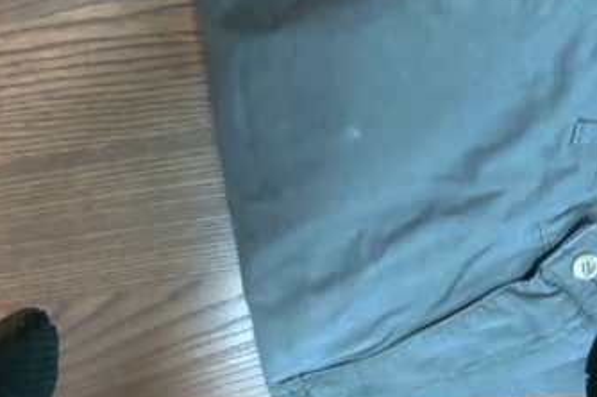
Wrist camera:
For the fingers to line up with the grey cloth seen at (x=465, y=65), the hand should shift 7.3 cm right.
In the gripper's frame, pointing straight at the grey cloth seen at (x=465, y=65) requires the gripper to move down.
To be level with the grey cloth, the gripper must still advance 21.9 cm.
